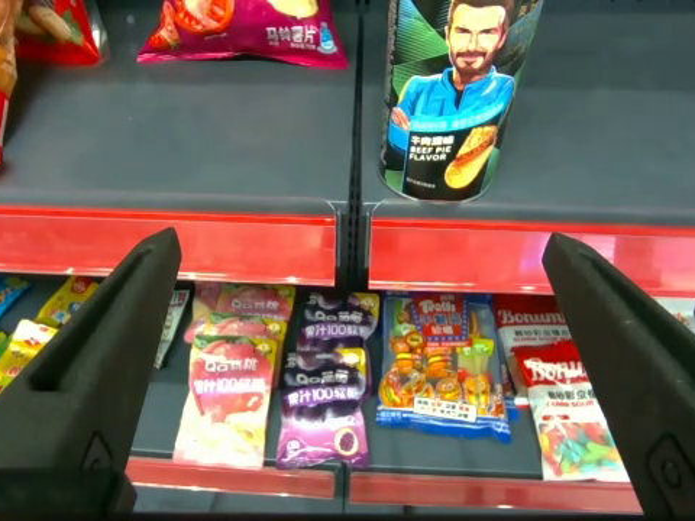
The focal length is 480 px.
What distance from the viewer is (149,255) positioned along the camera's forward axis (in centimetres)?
11.0

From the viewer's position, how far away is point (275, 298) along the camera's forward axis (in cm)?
69.1

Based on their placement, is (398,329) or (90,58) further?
(398,329)

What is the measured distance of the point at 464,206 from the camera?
251 millimetres

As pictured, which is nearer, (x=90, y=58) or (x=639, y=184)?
(x=639, y=184)

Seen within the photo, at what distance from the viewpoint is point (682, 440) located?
0.079 m

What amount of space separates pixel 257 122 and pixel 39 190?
13.8 cm

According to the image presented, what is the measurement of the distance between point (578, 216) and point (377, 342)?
0.435 m

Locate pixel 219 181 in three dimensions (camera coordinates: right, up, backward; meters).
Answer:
(-0.074, 0.045, -0.269)

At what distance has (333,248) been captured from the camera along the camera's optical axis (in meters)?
0.253

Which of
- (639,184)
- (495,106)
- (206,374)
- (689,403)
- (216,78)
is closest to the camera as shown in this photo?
(689,403)

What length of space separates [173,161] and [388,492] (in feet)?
1.530

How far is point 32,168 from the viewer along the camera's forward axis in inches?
11.02

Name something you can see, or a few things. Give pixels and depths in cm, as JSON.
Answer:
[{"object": "green-patterned can", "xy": [458, 87], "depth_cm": 20.8}]

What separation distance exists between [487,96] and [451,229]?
0.067 m

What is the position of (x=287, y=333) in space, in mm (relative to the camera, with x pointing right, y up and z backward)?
(-87, -104, -667)

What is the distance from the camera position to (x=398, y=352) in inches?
24.66

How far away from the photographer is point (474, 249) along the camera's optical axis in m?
0.251
